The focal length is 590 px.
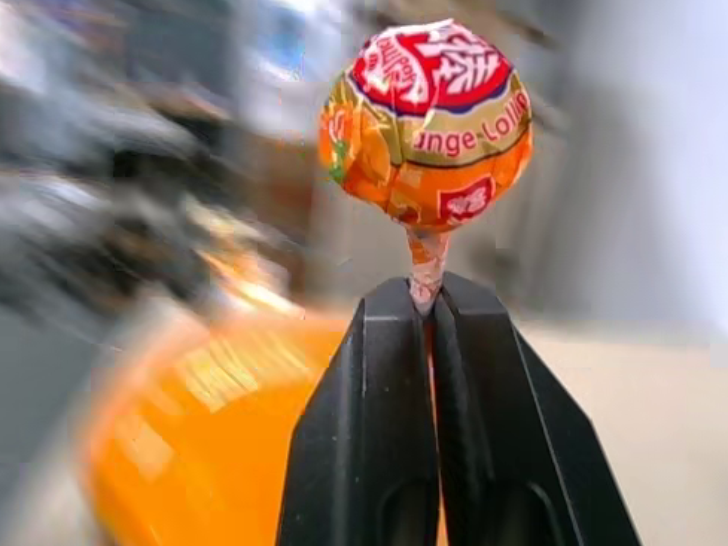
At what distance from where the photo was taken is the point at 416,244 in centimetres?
8.6

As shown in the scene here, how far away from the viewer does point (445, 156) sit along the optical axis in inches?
2.99

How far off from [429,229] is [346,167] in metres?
0.015

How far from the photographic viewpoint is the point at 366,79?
81 mm

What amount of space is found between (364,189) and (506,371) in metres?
0.031

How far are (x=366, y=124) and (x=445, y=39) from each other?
1.7 centimetres

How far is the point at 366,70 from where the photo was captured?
3.19 inches

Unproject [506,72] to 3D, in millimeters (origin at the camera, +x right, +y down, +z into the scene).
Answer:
(20, -28, 80)

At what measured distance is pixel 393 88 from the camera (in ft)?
0.258

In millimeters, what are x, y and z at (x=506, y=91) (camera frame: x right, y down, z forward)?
(20, -25, 79)

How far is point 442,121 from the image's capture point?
76 millimetres

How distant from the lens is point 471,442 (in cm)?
6.4

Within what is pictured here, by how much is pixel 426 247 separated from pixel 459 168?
1.4cm

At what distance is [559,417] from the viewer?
0.066 meters

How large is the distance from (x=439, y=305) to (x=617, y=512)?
3.8 cm

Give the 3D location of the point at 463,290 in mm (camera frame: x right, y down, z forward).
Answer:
(15, 3, 89)

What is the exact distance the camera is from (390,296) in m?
0.087
